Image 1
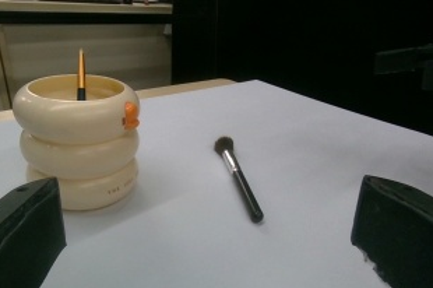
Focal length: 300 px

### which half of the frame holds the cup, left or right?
left

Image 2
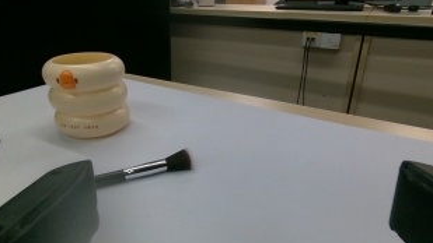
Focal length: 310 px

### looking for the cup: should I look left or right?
left

